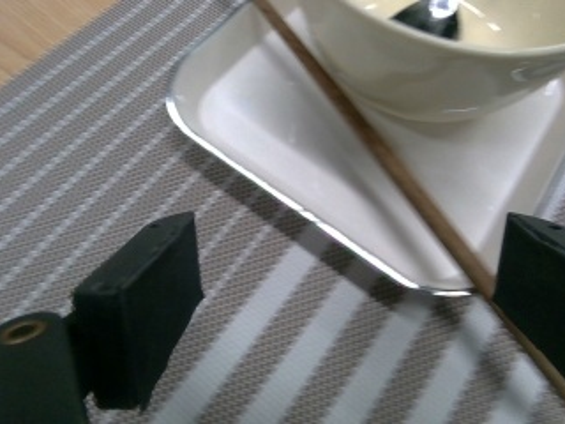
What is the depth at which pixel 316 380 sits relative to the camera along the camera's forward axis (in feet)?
0.434

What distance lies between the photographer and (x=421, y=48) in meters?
0.104

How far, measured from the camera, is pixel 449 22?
0.480 feet

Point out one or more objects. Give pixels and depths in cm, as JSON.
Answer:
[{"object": "white tray", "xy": [278, 133], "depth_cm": 16.8}]

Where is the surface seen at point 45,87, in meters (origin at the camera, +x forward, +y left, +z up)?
(0.184, 0.108, 0.057)

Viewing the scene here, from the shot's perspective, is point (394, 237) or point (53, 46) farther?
point (53, 46)

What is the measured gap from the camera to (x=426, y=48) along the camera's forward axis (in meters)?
0.104

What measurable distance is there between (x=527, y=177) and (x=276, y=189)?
106mm

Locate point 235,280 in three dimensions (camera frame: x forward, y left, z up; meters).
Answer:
(0.147, 0.017, -0.026)

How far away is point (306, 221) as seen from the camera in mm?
154

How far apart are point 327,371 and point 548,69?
119 mm

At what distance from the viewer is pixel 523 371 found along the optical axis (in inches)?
5.08

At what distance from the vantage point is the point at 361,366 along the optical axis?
0.133 metres

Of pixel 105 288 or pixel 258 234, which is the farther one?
pixel 258 234

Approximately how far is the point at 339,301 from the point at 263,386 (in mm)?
40

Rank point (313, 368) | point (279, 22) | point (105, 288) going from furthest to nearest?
1. point (279, 22)
2. point (313, 368)
3. point (105, 288)

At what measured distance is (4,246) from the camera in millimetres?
155

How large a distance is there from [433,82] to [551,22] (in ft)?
0.245
